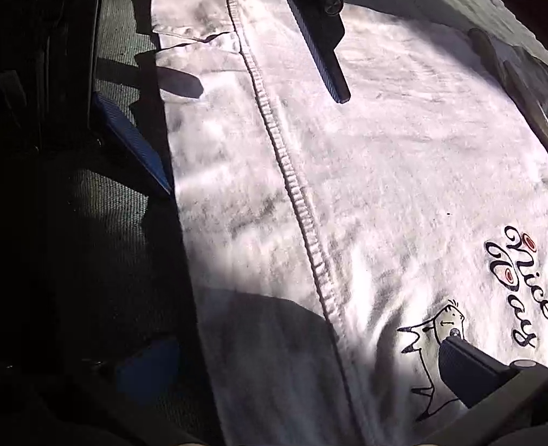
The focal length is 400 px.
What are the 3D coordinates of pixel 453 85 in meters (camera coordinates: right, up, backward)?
(0.146, 0.116, -0.298)

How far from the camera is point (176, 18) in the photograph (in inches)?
9.48

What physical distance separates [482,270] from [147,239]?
17.4cm

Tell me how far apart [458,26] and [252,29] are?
0.280 meters

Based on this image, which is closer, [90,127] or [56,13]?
[56,13]

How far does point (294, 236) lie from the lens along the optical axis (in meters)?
0.180

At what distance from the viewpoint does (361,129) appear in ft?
0.758

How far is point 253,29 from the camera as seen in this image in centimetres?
25.4

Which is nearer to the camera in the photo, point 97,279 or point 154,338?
point 154,338

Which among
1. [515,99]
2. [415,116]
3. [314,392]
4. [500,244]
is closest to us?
[314,392]

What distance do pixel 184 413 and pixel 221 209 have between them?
0.286 ft

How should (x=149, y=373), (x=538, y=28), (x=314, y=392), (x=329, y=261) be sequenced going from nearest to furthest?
1. (x=149, y=373)
2. (x=314, y=392)
3. (x=329, y=261)
4. (x=538, y=28)

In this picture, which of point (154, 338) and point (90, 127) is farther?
point (90, 127)

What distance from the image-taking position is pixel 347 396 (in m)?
0.151

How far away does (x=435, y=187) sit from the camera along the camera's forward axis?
22.3 centimetres

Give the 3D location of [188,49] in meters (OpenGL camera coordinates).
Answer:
(-0.053, 0.105, -0.227)

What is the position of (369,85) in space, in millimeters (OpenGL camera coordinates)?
(63, 94, -260)

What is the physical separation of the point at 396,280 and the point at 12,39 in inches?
7.69

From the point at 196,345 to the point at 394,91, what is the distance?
214 millimetres

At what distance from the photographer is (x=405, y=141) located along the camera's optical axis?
9.39 inches

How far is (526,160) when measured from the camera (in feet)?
0.898

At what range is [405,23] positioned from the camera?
325 millimetres

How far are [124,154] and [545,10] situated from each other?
802 mm
